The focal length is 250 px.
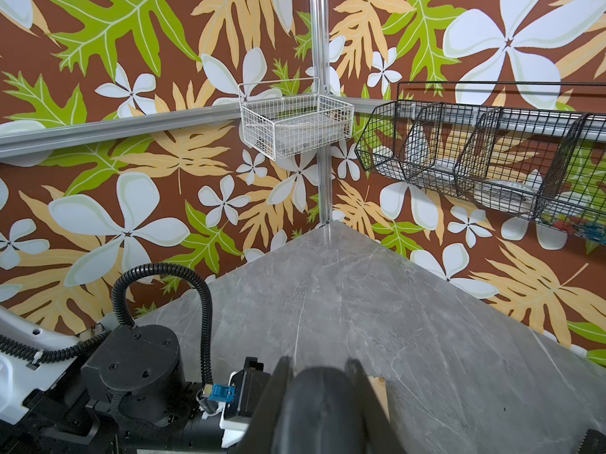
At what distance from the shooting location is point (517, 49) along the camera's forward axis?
1.337 ft

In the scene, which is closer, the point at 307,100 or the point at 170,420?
the point at 170,420

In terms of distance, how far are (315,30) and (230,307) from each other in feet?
2.42

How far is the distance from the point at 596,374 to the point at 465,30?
0.64 m

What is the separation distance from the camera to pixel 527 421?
39.3 cm

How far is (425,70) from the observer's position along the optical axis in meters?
0.54

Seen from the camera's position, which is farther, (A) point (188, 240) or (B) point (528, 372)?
(A) point (188, 240)

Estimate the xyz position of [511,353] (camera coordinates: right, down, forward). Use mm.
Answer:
(413, 234, 484)

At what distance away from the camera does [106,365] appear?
219mm

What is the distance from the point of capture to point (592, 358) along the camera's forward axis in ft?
1.55

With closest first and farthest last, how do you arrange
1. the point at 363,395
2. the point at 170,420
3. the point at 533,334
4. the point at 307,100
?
the point at 363,395 < the point at 170,420 < the point at 533,334 < the point at 307,100

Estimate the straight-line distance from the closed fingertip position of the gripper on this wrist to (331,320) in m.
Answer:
0.52

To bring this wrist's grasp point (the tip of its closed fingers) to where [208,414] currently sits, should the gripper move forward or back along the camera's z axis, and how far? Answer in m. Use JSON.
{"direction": "forward", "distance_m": 0.157}

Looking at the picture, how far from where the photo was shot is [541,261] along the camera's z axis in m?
0.49

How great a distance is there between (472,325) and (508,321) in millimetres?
83

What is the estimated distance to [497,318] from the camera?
21.65 inches

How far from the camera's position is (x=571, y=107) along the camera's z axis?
0.38 meters

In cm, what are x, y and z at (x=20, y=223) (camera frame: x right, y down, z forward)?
(-52.0, -0.6, 49.9)

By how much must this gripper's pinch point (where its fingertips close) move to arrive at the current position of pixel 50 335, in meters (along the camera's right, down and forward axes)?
(-0.252, 0.049, 0.169)

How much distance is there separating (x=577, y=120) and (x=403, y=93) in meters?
0.32

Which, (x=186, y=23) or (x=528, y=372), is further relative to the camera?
(x=186, y=23)

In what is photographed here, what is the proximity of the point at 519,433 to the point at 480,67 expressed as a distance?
1.915 ft

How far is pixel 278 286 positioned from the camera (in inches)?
27.57

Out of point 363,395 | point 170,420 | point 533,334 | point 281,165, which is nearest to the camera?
point 363,395

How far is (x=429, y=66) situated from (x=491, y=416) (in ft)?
2.05

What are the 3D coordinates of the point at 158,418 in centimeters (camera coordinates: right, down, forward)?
(-12.9, 16.0, 23.6)

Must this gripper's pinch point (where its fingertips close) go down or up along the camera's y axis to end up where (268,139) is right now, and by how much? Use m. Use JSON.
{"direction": "up", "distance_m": 0.240}
